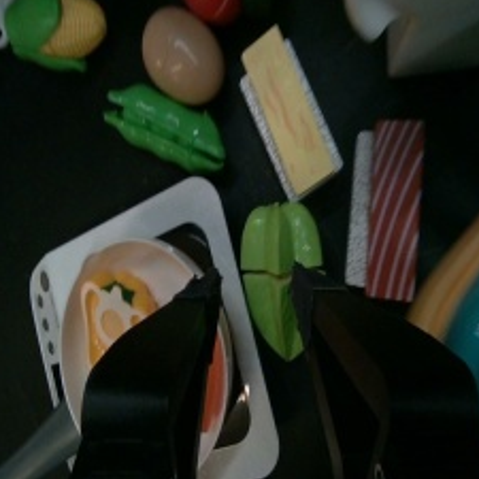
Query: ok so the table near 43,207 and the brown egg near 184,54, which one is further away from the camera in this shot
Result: table
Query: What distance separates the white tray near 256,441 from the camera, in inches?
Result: 8.4
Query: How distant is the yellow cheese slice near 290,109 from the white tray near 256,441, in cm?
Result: 15.8
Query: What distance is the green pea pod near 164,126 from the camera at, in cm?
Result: 23.0
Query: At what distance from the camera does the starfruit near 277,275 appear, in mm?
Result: 201
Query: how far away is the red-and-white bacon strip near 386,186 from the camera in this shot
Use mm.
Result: 191
